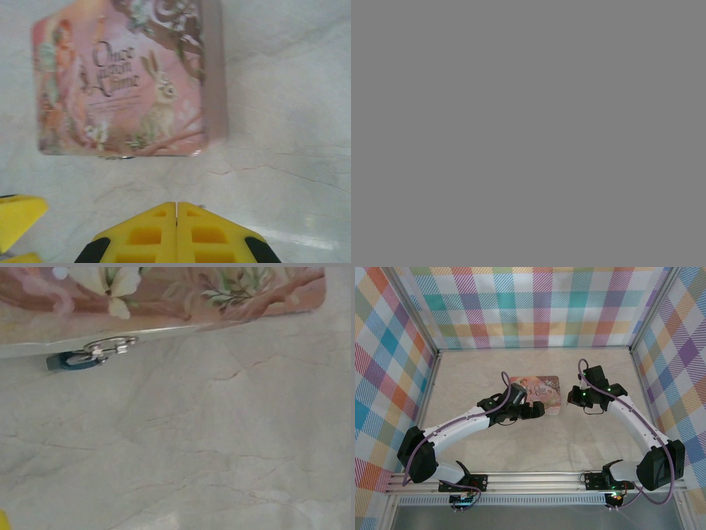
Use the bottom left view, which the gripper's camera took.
Work out whether point (32, 475) or point (220, 359) is the more distant one. Point (220, 359)
Which is the far one, point (42, 406) or point (300, 319)? Point (300, 319)
Distance, point (207, 479) to point (32, 475)? About 11.5cm
If I'm looking through this camera, how far away is point (95, 493)? About 22.9cm
Compare the depth of point (207, 479) and point (298, 453). Which is farther? Point (298, 453)
How far is point (298, 453) from point (220, 359)? About 10.8cm
